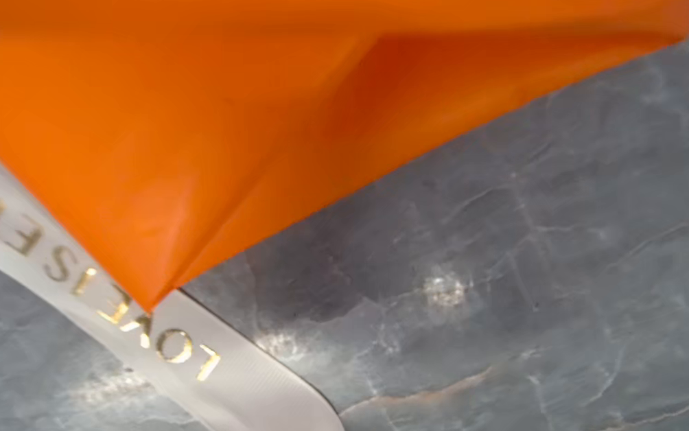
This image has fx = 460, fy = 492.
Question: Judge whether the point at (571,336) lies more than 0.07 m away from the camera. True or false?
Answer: True

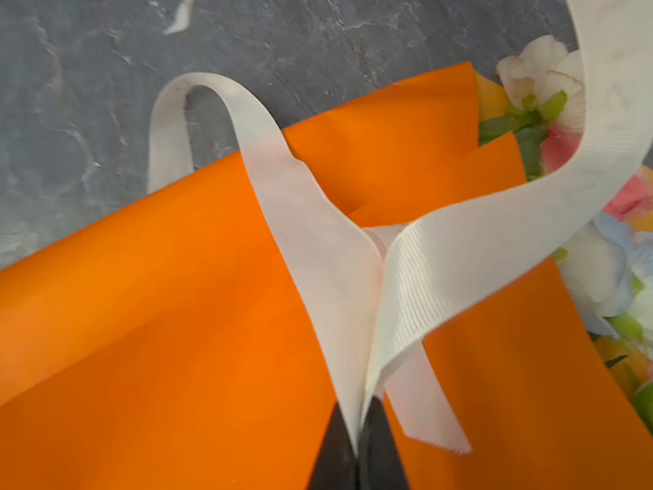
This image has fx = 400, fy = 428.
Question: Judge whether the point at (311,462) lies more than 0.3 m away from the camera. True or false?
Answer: False

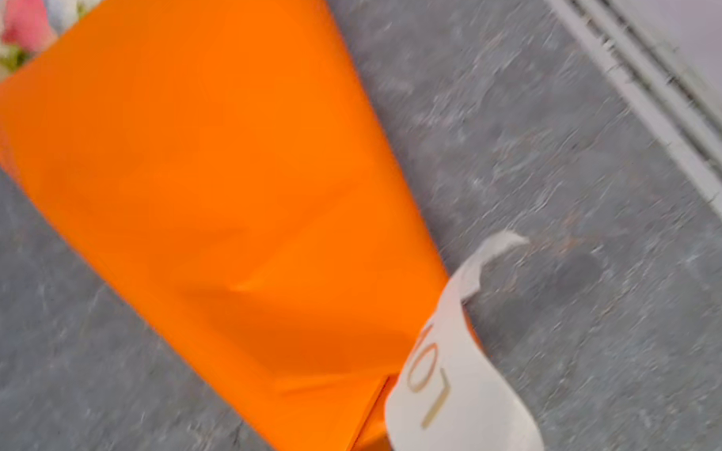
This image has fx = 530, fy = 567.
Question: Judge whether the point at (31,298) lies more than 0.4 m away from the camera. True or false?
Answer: True

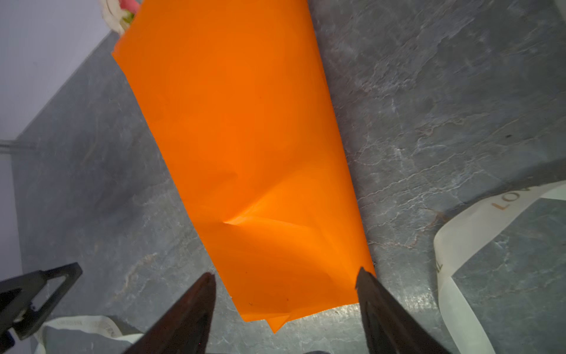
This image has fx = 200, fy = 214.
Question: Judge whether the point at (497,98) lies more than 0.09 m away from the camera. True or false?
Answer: True

